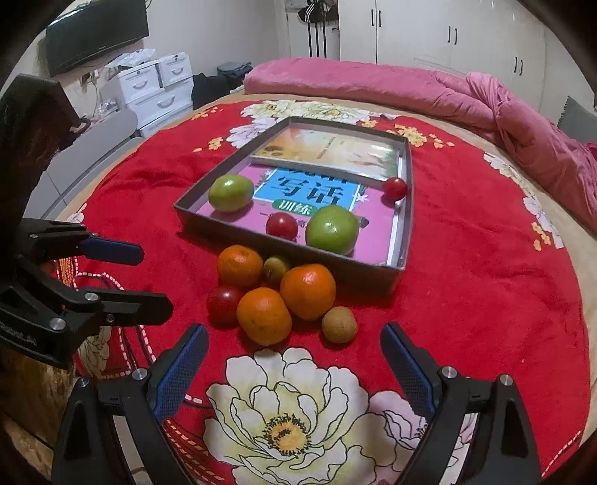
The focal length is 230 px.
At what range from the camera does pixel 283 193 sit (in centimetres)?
26.2

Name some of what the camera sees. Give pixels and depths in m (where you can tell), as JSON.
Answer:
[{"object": "red tomato", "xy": [223, 304], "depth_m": 0.168}, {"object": "dark screen", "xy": [97, 33]}, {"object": "pink quilt", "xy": [485, 97]}, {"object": "grey tray", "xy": [406, 208]}]

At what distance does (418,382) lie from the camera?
0.068 metres

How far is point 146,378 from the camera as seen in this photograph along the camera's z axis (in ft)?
0.209

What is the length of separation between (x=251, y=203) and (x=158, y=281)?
13.3 cm

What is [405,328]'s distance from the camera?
6.09 inches

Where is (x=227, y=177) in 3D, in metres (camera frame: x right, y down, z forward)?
(-0.072, -0.088, 0.222)

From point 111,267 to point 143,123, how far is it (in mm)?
1336

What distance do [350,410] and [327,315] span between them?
0.229ft

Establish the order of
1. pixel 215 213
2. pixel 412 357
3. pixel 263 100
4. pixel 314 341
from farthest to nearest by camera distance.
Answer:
pixel 263 100, pixel 215 213, pixel 314 341, pixel 412 357

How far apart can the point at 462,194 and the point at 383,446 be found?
31.6 cm

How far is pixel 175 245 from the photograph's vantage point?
8.61 inches

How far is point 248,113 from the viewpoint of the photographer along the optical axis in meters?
0.461

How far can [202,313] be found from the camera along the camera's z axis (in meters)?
0.177

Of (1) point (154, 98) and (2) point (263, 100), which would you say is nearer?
(2) point (263, 100)

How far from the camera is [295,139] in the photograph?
1.137ft

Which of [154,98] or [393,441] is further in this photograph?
[154,98]

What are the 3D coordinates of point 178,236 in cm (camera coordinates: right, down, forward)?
(-12.9, -2.7, 22.6)
